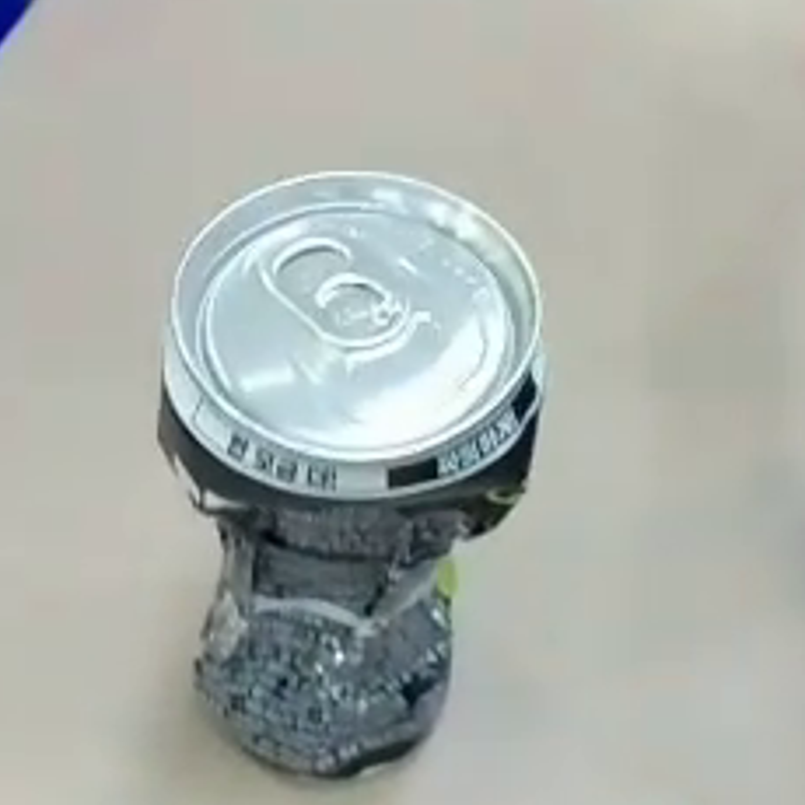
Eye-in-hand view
[request] Any idea how wide the can is (mm)? Answer in a sentence.
[reply] I'd estimate 51 mm.
